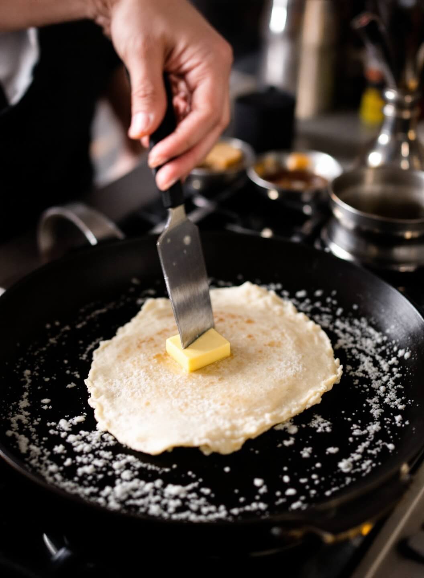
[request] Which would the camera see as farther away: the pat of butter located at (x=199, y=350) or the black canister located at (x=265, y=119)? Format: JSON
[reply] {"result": "black canister"}
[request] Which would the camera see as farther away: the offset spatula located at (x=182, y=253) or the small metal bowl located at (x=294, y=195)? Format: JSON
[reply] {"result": "small metal bowl"}
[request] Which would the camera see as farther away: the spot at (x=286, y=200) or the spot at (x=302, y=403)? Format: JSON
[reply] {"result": "spot at (x=286, y=200)"}
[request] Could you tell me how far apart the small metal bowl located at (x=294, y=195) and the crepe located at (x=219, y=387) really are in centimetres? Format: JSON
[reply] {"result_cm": 28.4}
